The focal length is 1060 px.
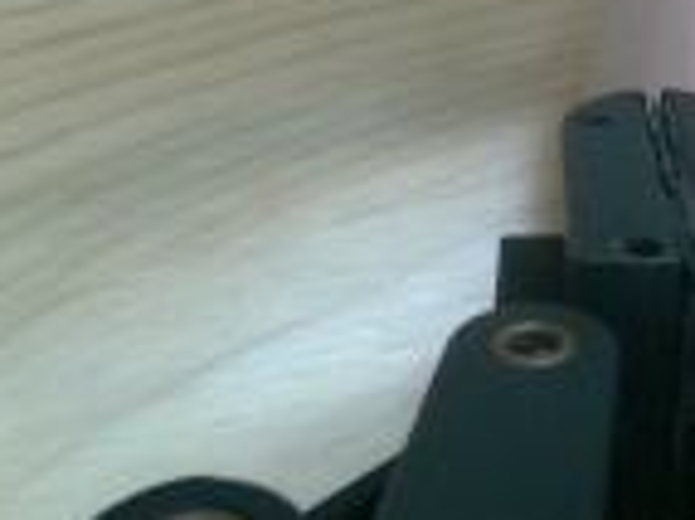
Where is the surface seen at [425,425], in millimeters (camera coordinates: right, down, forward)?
(5, 11, 70)

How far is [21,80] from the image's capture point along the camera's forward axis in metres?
0.15

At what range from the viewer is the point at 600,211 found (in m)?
0.09

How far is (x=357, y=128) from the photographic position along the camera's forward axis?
0.477 feet

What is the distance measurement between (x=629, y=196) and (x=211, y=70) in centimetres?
7.4

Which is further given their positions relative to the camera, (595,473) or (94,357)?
(94,357)

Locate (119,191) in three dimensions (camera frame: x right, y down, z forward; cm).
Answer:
(-2.8, -0.9, 14.2)

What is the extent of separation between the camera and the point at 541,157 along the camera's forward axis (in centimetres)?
14.5

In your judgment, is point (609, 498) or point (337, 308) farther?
point (337, 308)

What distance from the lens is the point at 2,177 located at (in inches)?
5.62

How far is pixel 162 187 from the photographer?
14.2 centimetres

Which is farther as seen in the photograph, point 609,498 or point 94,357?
point 94,357

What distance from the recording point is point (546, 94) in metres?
0.15

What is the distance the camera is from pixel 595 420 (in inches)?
2.69

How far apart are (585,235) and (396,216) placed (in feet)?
0.19

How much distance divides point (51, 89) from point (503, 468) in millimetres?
100

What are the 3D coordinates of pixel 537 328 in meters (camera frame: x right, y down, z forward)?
(0.014, 0.005, 0.079)

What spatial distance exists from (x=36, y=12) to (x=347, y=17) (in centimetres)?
4.0

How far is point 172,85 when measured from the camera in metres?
0.15

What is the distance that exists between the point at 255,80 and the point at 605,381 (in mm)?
87
